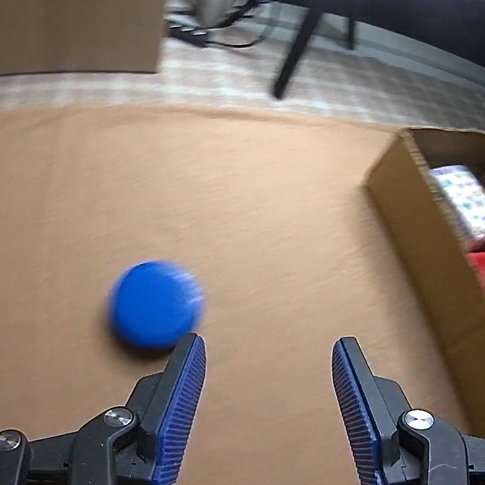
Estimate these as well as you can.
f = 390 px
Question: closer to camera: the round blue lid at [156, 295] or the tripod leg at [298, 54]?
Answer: the round blue lid

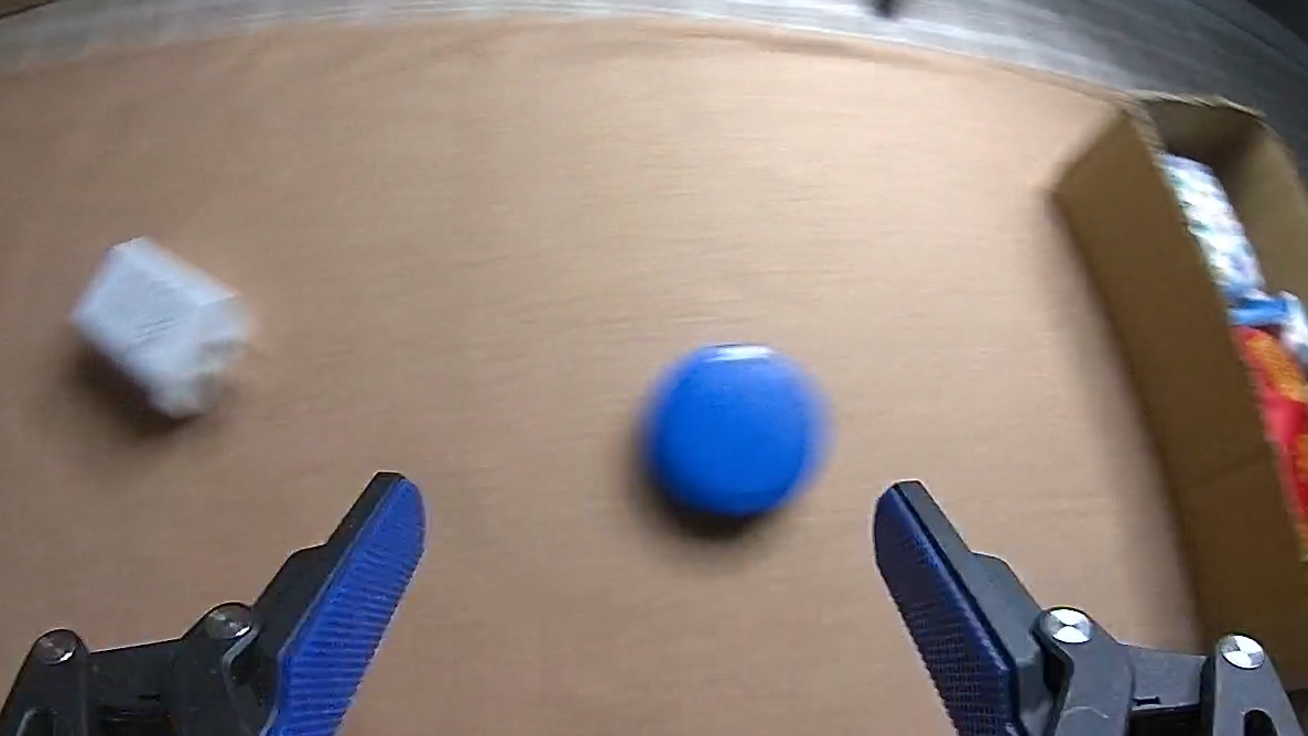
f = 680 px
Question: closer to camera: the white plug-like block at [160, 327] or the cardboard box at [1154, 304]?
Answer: the white plug-like block

